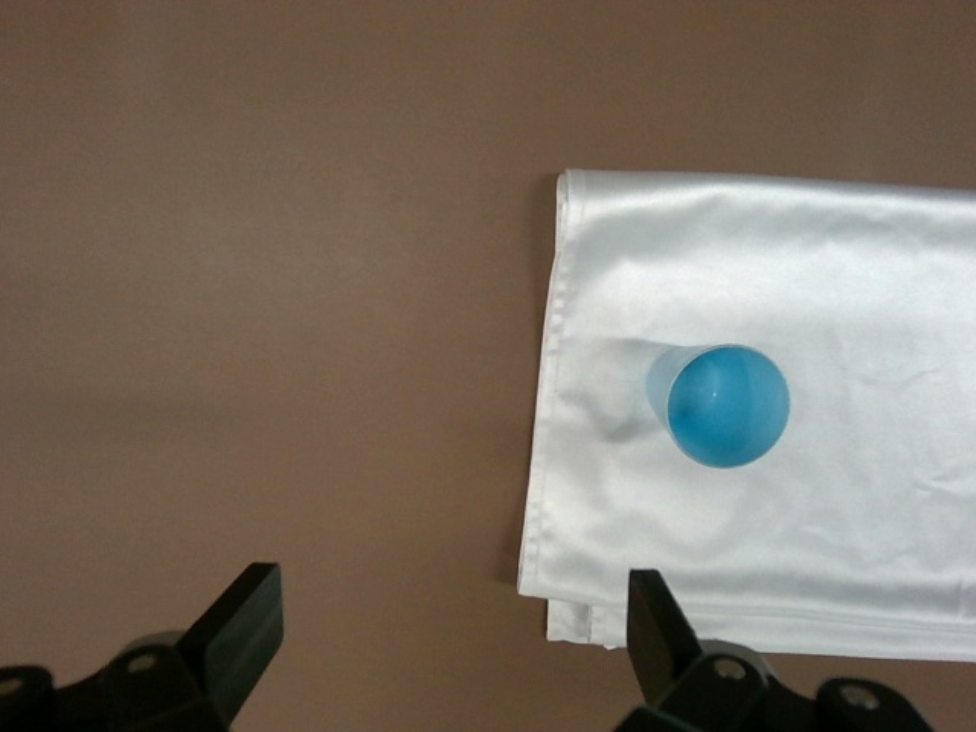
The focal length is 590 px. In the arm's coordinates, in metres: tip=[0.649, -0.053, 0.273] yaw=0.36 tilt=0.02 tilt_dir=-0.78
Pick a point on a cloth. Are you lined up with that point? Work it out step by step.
Cloth: at (839, 260)
Spot straight below the gripper: (475, 415)
Error right in the picture: about 0.264 m
Error up in the picture: about 0.109 m
Picture right, in the arm's axes = (cos(yaw), sin(yaw)) = (cos(0.36), sin(0.36)) = (0.936, 0.352)
Picture up, in the arm's axes = (-sin(yaw), cos(yaw)) = (-0.352, 0.936)
Move = error right * picture right + error up * picture up = 0.264 * (0.936, 0.352) + 0.109 * (-0.352, 0.936) = (0.209, 0.195) m
Target = tip + move = (0.649, -0.053) + (0.209, 0.195) = (0.858, 0.142) m
Length of the move = sqrt(0.209^2 + 0.195^2) = 0.286 m
Lined up (within 0.02 m)? 0.286 >= 0.02, so no
